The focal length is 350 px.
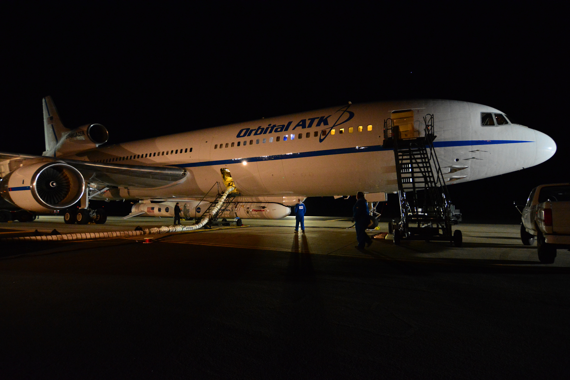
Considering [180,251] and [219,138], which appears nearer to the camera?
[180,251]

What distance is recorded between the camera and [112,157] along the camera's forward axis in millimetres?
19641

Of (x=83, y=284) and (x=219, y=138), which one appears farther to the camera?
(x=219, y=138)

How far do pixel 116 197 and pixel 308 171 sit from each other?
12.3 metres

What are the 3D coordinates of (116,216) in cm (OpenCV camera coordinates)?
(-1444, 229, 3028)

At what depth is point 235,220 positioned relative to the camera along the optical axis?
18.5 m

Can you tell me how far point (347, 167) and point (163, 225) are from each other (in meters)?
9.10

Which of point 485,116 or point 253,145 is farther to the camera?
point 253,145

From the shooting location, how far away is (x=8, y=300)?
4062 mm

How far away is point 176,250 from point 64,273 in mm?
2684

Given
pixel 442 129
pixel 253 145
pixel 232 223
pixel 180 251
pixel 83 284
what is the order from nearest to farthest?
pixel 83 284 < pixel 180 251 < pixel 442 129 < pixel 253 145 < pixel 232 223

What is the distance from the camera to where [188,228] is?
42.5 ft

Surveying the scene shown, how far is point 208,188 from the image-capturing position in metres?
15.7

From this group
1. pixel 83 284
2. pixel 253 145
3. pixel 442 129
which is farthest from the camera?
pixel 253 145

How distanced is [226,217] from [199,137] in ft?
12.7

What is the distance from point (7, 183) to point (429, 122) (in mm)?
15433

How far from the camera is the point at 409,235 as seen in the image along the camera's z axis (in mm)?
8344

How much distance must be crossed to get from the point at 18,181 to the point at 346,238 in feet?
39.6

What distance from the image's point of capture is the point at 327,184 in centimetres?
1289

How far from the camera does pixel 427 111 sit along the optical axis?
11.3 metres

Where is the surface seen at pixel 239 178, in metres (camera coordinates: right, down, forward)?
(-1.89, -0.46, 14.62)

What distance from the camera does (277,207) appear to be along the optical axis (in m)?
14.5

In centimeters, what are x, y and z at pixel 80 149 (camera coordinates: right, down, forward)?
(-1270, -251, 2195)
